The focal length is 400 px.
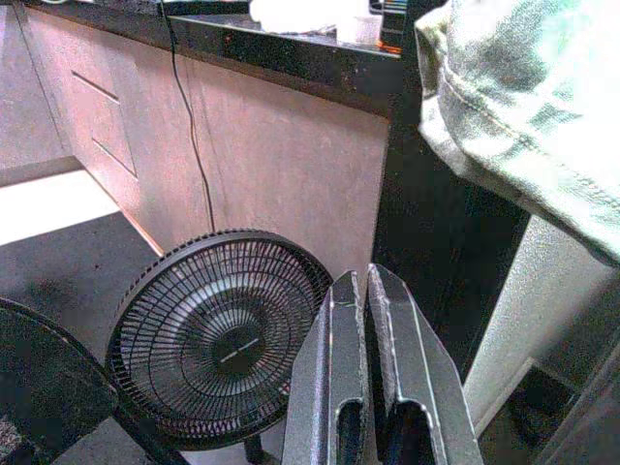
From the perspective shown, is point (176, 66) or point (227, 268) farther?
point (176, 66)

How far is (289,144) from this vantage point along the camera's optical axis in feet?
1.88

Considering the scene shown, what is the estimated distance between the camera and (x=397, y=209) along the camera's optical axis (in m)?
0.38

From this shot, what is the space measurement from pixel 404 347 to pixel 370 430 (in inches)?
0.69

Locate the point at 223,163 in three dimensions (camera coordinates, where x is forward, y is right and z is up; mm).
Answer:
(761, -173, 129)

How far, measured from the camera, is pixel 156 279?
1.644 feet

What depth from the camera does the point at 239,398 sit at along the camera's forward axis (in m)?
0.60

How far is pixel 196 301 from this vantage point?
535 millimetres

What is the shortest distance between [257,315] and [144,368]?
0.16 metres

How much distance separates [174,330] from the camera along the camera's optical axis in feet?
1.74

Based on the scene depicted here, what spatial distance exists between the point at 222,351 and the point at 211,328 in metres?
0.04

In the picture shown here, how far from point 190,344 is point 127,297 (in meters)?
0.11

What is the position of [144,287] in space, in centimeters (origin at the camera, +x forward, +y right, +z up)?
(49.5, -21.1, -7.0)

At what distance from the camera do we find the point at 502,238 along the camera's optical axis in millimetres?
331

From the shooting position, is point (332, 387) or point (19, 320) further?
point (19, 320)

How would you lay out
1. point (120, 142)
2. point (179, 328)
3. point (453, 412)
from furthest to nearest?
point (120, 142), point (179, 328), point (453, 412)

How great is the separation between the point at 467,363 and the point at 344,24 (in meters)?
0.38

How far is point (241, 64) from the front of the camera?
59.7 centimetres

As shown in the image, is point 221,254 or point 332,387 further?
point 221,254

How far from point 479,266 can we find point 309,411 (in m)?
0.32

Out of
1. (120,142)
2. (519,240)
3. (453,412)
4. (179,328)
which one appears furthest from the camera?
(120,142)

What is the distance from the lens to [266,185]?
659 mm

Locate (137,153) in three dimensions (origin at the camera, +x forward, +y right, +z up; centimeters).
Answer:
(114.2, -51.0, 22.3)
